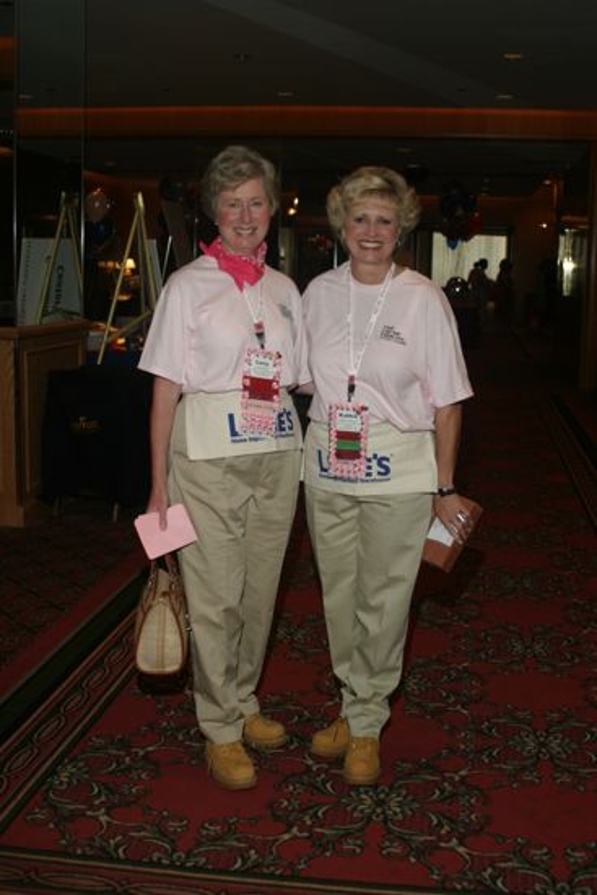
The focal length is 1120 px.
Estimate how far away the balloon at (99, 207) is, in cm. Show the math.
Edge pixels: (98, 187), (98, 223)
True size ~ 26.0 cm
Size in pixels = 223 - 187 = 36 px
Distance from the camera = focal length * true size / size in pixels = 1120 * 26.0 / 36 = 808.9 cm
